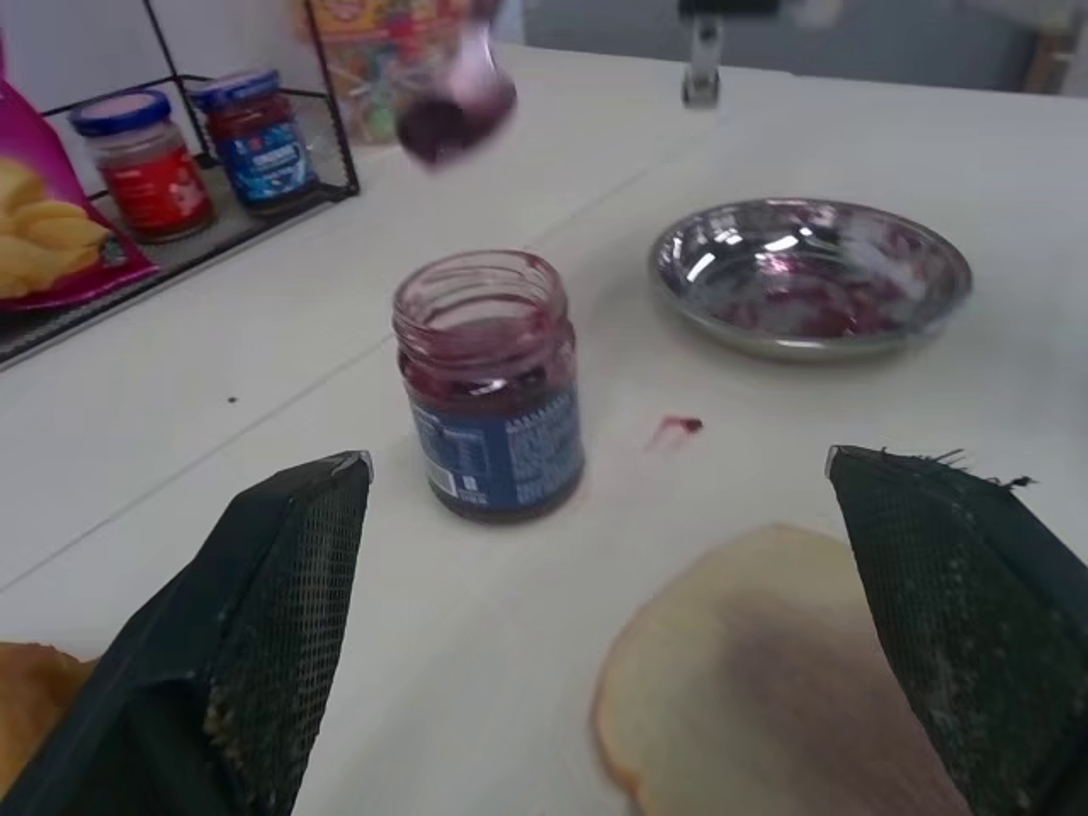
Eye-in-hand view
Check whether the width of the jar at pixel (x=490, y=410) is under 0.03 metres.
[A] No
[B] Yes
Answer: [A] No
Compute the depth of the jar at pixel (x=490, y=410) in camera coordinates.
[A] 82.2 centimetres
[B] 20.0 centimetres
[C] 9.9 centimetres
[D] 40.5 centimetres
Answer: [B] 20.0 centimetres
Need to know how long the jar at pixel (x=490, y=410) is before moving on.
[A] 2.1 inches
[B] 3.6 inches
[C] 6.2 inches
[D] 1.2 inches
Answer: [B] 3.6 inches
